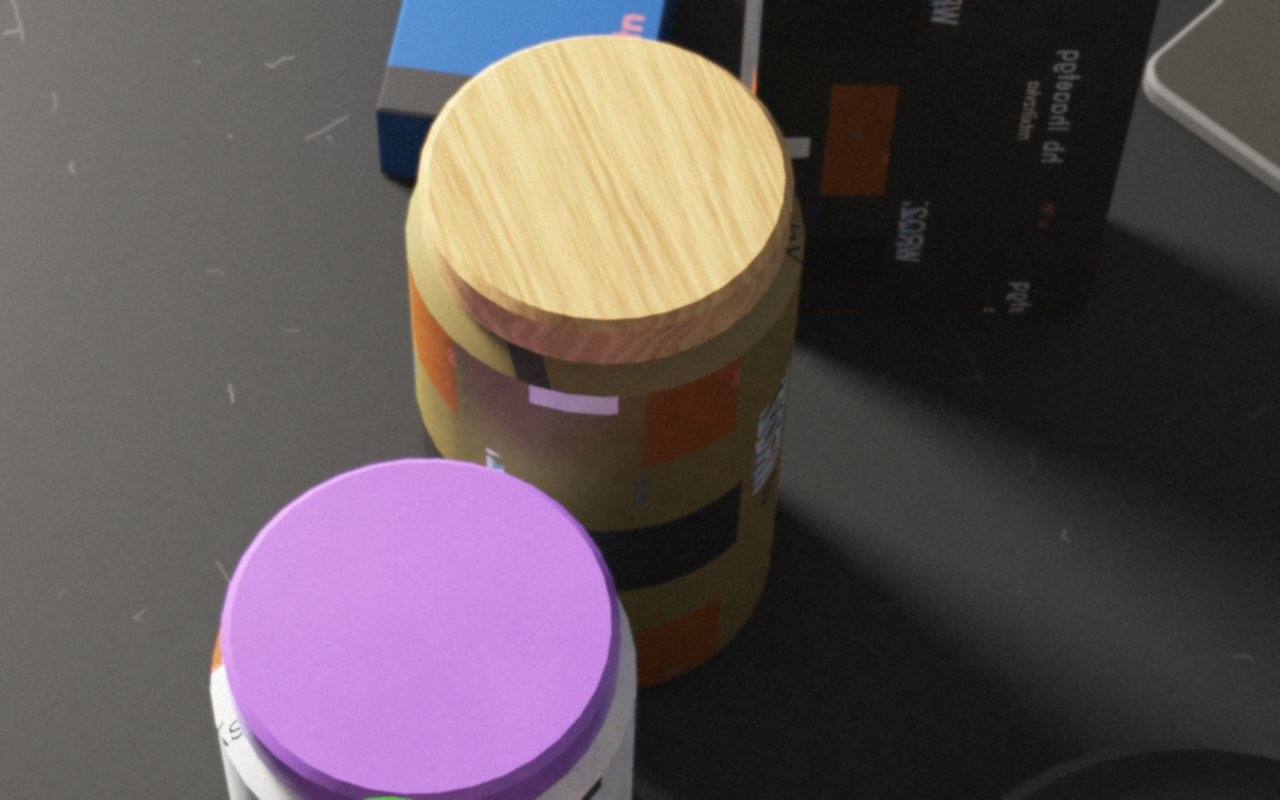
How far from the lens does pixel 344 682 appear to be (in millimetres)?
622

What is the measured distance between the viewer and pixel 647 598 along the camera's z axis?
70.9 centimetres

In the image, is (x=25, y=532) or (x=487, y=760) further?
(x=25, y=532)

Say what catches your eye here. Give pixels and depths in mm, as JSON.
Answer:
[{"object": "jar", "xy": [425, 646], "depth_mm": 627}]

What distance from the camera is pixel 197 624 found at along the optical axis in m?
0.758

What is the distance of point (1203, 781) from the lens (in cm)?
70.8

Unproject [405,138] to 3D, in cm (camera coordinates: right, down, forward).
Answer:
(-6.1, -6.9, 82.0)

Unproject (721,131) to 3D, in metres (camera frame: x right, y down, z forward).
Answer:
(0.017, -0.056, 0.652)

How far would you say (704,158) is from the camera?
648 mm

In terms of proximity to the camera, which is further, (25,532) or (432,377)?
(25,532)

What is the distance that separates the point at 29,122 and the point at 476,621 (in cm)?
27.6

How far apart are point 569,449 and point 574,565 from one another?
29mm

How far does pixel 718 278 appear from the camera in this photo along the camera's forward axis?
0.631 m

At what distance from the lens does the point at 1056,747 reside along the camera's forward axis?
74.4cm

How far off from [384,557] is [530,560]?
30 mm

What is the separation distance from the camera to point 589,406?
25.26 inches

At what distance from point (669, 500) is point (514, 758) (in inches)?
3.35
